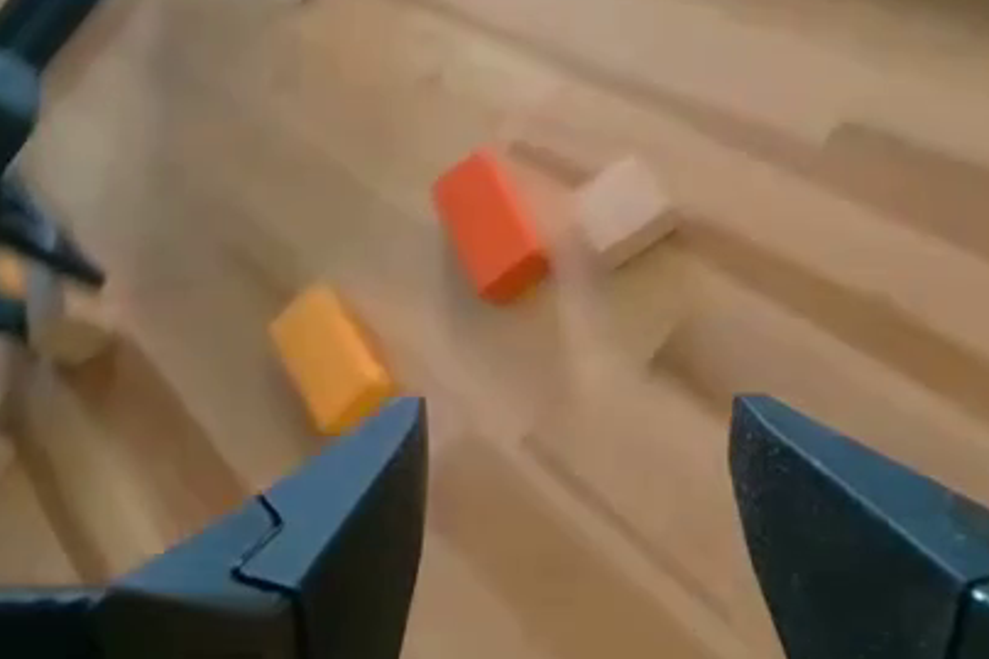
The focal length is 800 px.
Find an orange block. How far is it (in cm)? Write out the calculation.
Pixel: (478, 202)
Edge pixels: (456, 245), (524, 211)
Size in pixels = sqrt((524 - 456)^2 + (245 - 211)^2) = 76 px
Actual size ≈ 3.0 cm
Depth = focal length * actual size / size in pixels = 800 * 3.0 / 76 = 31.6 cm
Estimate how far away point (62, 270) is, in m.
0.406
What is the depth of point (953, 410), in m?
0.229
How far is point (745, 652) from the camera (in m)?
0.227
